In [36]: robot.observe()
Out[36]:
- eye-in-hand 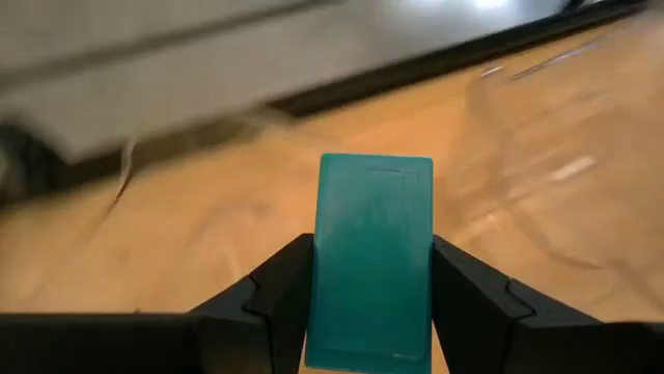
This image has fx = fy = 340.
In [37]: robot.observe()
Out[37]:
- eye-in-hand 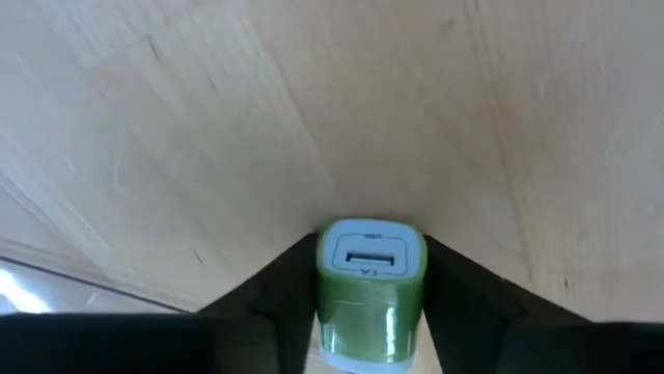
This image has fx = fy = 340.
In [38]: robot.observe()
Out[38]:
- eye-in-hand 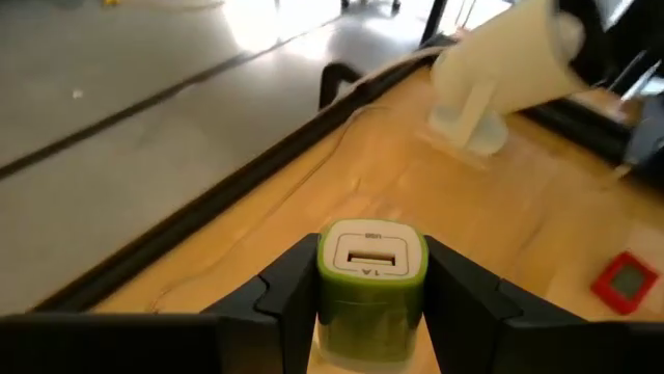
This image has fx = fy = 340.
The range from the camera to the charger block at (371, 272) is 83 mm.
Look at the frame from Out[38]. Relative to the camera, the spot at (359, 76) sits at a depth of 449 mm.
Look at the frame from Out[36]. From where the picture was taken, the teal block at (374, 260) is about 95 mm away.
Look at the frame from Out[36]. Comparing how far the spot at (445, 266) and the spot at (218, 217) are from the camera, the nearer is the spot at (445, 266).
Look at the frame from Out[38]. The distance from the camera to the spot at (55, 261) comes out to 1129 mm.
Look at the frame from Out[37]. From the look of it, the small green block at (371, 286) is 83 mm from the camera.
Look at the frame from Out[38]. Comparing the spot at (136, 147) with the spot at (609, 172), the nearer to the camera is the spot at (609, 172).
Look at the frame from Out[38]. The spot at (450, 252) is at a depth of 91 mm.
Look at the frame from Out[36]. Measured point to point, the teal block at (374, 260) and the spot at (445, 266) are 20 mm apart.
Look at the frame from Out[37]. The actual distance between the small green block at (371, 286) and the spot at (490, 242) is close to 51 mm.
